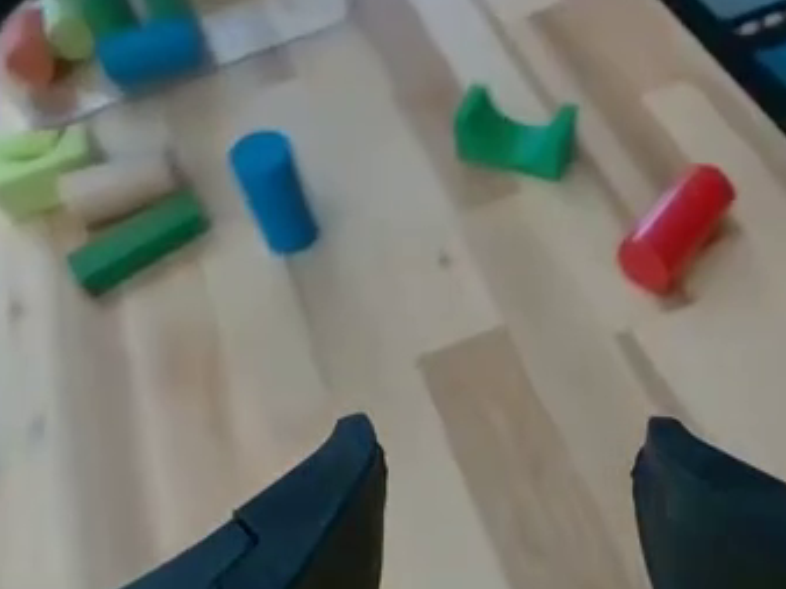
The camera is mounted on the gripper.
> Determine the physical width of the tan cylinder at (108, 192).
Around 3.1 centimeters.
> how long the tan cylinder at (108, 192) in real life
Around 6.0 centimeters.
> Measure the straight-line distance from the blue cylinder at (261, 159) to the yellow-green block at (19, 180).
Around 16.2 centimeters.
